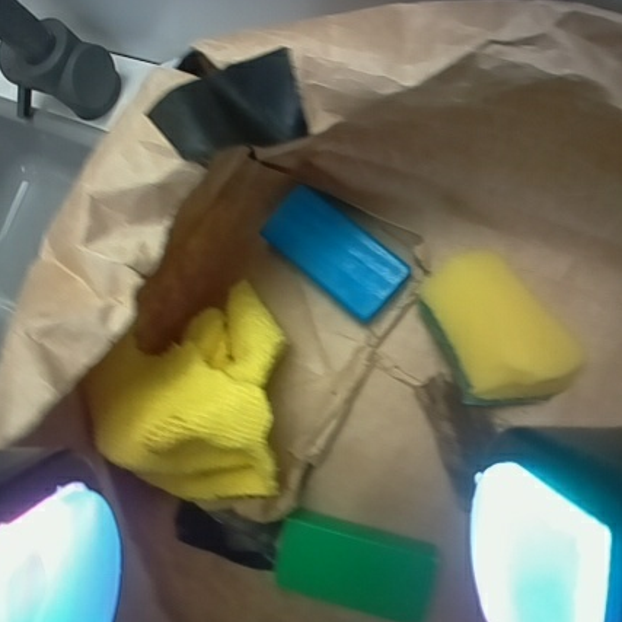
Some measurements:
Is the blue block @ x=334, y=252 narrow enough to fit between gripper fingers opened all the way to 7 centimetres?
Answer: yes
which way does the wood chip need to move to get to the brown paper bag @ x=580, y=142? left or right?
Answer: right
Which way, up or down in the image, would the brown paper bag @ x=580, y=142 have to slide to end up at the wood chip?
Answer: down
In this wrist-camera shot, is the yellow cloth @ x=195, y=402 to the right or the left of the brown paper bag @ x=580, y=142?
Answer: left
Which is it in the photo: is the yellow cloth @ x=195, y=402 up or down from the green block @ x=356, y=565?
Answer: up
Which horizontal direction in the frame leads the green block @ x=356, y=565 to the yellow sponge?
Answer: right
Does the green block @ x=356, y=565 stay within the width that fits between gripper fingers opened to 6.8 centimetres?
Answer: yes
